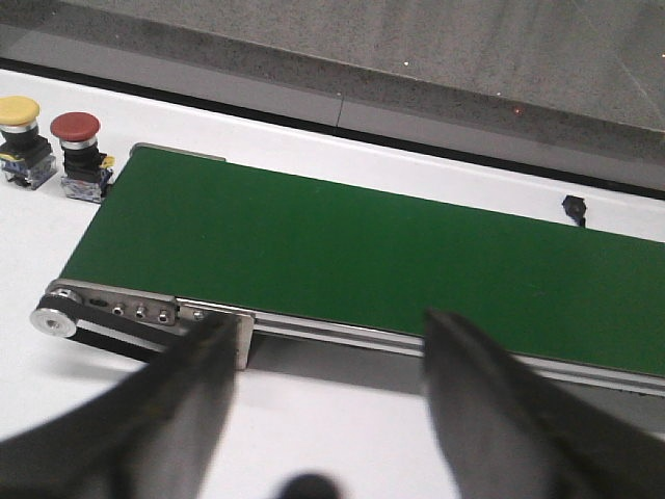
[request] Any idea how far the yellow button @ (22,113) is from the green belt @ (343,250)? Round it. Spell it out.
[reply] Twenty-nine centimetres
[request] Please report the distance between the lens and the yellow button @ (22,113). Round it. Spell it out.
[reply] Forty-three centimetres
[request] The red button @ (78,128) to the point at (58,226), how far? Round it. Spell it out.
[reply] Nine centimetres
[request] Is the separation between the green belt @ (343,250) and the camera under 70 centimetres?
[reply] Yes
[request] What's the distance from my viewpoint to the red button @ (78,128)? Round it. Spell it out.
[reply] Forty-three centimetres
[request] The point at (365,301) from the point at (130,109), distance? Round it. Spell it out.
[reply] Thirty-nine centimetres
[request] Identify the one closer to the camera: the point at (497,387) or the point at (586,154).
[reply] The point at (497,387)
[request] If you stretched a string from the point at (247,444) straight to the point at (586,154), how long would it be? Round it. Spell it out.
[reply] Fifty-one centimetres
